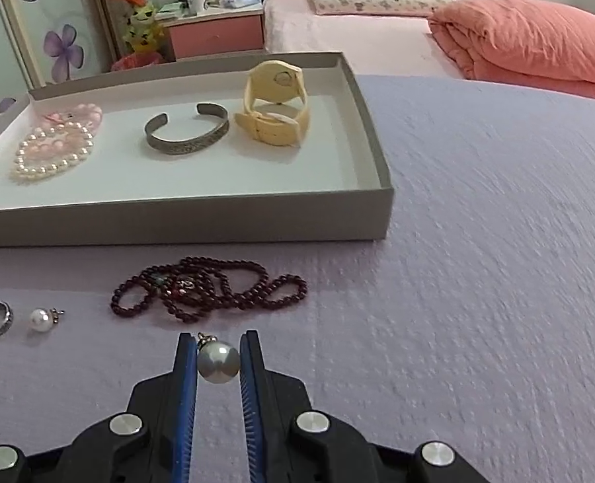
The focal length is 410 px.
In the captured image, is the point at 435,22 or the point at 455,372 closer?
the point at 455,372

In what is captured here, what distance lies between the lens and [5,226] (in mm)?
206

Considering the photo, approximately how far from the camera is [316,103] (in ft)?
1.098

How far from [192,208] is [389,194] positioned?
9.9cm

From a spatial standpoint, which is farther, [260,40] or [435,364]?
[260,40]

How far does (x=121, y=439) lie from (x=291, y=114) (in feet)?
0.967

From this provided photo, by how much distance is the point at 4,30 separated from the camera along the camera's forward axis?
1.047 metres

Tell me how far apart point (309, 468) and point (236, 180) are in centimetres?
21.6

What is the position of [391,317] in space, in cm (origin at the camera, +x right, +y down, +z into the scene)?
(4.5, 3.5, 18.8)

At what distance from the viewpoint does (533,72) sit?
37.06 inches

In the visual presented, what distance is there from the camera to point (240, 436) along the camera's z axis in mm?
148

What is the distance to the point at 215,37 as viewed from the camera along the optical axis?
5.648 feet

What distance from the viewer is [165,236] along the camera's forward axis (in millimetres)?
215

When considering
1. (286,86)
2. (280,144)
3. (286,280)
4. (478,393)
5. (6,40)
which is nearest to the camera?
(478,393)

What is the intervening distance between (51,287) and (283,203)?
139 mm

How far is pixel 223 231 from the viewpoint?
0.698 ft

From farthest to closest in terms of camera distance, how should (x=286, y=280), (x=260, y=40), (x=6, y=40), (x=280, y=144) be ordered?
(x=260, y=40) → (x=6, y=40) → (x=280, y=144) → (x=286, y=280)

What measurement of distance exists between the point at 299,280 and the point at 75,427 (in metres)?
0.127

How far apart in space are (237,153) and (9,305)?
18.4 cm

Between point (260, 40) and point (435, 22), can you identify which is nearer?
point (435, 22)

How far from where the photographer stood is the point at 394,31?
137.1cm

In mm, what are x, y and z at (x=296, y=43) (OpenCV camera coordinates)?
(20, -677, 1293)

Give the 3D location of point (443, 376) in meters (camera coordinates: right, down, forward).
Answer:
(0.066, 0.058, 0.166)
